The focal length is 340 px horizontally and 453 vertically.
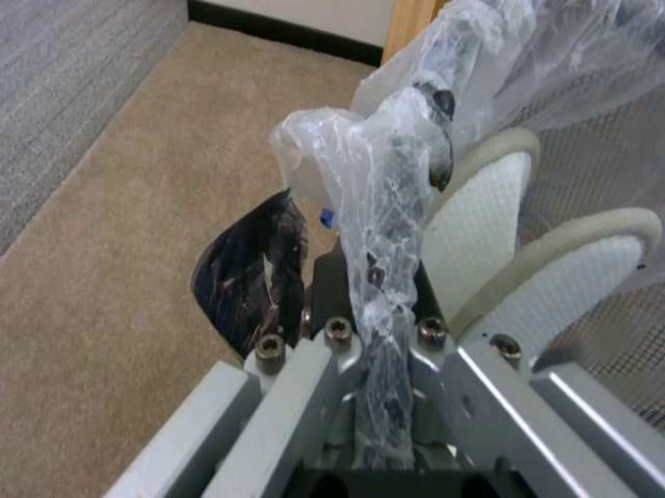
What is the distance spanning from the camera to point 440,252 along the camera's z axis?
141 millimetres

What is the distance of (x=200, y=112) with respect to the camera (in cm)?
72.9

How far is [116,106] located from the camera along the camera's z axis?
0.700m

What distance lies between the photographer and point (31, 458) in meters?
0.350

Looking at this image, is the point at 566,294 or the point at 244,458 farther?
the point at 566,294

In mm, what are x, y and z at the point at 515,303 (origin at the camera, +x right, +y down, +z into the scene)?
(77, 17, 141)

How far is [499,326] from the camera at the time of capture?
0.143 meters

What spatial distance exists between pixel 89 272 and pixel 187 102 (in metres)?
0.381

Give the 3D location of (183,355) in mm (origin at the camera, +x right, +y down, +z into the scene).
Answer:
(-194, 102, 436)

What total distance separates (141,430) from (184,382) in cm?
5.9

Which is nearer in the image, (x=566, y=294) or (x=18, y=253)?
(x=566, y=294)

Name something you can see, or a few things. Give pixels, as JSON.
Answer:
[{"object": "clear liner", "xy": [388, 208]}]

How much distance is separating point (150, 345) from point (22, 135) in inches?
17.72

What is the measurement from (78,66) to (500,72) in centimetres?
94.6

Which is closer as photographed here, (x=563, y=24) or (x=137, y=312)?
(x=563, y=24)

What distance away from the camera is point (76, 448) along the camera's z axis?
1.188 feet

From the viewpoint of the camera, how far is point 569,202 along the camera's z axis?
171 mm

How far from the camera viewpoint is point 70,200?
21.42 inches
